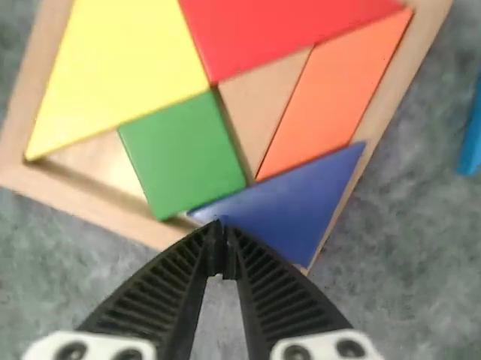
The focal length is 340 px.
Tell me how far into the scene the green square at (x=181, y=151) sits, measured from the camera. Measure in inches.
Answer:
4.7 inches
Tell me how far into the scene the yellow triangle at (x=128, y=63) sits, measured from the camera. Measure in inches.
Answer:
4.5 inches
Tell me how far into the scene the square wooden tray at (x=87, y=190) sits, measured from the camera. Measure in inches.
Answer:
4.9 inches
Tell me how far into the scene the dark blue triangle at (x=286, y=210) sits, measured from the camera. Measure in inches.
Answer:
4.9 inches
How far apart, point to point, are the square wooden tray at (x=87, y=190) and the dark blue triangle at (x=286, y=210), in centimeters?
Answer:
7.3 centimeters
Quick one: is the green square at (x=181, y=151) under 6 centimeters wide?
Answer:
yes
